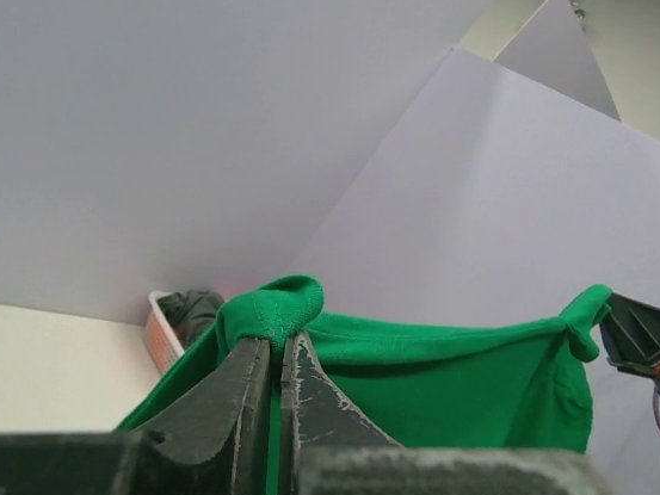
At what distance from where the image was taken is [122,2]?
2.451 ft

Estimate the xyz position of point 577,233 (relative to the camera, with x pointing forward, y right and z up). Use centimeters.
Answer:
(95.3, 45.1, 2.6)

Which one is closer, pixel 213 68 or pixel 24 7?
pixel 24 7

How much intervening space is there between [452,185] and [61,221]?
0.785 meters

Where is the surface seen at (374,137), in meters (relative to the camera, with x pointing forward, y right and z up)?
(1.235, 0.105, 0.262)

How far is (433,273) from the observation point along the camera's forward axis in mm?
1096

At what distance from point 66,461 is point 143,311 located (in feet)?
3.838

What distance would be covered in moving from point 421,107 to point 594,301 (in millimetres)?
802

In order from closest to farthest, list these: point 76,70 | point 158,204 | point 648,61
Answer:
point 76,70 → point 158,204 → point 648,61

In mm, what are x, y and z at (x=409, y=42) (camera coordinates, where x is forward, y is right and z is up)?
(1127, 174, 448)

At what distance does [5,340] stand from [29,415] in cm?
16.4

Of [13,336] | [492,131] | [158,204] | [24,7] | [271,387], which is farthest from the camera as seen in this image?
[492,131]

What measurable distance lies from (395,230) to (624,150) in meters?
0.470

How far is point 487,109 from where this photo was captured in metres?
1.120

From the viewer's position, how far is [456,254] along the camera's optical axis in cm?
107.8

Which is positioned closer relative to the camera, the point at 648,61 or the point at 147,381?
the point at 147,381

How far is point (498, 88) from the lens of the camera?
1.116m

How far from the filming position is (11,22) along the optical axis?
2.230 feet

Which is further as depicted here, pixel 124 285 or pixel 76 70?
pixel 124 285

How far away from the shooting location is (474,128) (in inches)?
44.37

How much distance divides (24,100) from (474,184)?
842mm

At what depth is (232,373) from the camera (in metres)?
0.103

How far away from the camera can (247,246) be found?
1.195 meters
